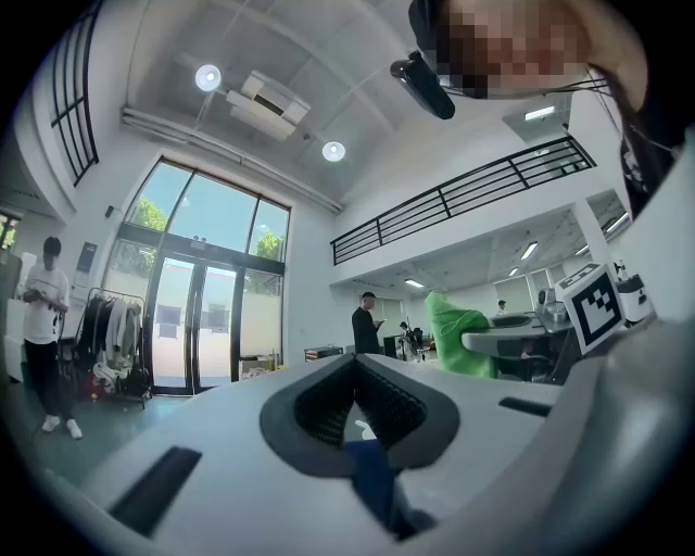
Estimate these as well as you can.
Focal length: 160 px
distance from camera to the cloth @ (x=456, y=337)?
0.18 m, roughly.
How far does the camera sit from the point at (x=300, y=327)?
Maybe 3.22 m.
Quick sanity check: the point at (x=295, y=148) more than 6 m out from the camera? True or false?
False
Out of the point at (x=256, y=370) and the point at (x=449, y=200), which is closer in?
Pretty sure it's the point at (x=256, y=370).
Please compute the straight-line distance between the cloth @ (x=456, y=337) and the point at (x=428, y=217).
Looks like 3.15 m.
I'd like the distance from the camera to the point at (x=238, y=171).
Approximately 2.84 m.
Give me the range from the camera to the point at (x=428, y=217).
That's 2.79 m.
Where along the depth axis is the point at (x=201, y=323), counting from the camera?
Around 2.10 m.
